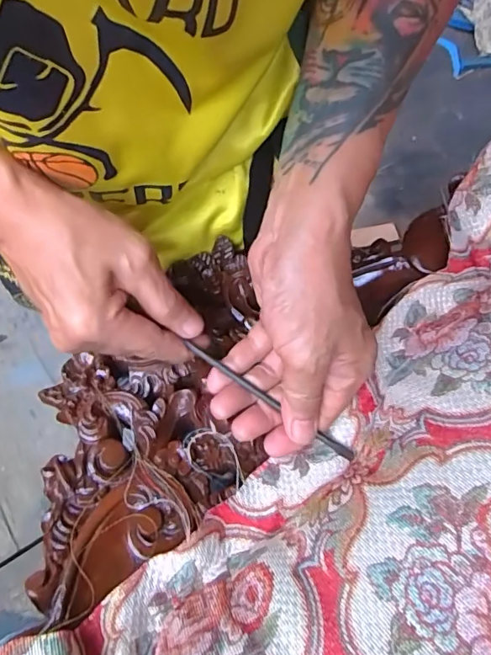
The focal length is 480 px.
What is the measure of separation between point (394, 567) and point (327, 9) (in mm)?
292

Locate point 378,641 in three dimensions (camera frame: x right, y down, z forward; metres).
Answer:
(0.058, 0.136, 0.206)

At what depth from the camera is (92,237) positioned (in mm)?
266

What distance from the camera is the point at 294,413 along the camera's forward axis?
0.958 ft

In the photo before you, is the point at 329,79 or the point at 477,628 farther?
the point at 329,79

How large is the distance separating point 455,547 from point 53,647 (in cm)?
19.4

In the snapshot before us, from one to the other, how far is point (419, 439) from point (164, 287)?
0.559 feet

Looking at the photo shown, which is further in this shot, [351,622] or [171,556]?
[171,556]

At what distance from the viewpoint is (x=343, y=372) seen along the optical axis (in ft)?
0.93

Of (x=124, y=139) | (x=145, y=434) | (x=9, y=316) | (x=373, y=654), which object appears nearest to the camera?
(x=373, y=654)

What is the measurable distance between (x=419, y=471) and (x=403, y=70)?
211 mm

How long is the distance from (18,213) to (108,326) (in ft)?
0.26

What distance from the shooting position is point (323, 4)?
0.874 feet

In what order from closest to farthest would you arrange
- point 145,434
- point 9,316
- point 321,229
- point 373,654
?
point 373,654 → point 321,229 → point 145,434 → point 9,316

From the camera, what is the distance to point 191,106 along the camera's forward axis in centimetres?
28.6

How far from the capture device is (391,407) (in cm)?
29.0

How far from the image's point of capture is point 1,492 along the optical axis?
97.9 centimetres

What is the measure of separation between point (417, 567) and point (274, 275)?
15.9 cm

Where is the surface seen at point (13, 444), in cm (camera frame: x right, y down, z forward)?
(-49.9, 25.2, 102.1)

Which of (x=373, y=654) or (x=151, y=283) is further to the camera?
(x=151, y=283)

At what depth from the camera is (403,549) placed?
0.745 feet

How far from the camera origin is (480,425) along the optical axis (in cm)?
25.1

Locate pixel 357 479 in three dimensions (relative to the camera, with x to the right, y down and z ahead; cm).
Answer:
(6.2, 8.4, 26.4)
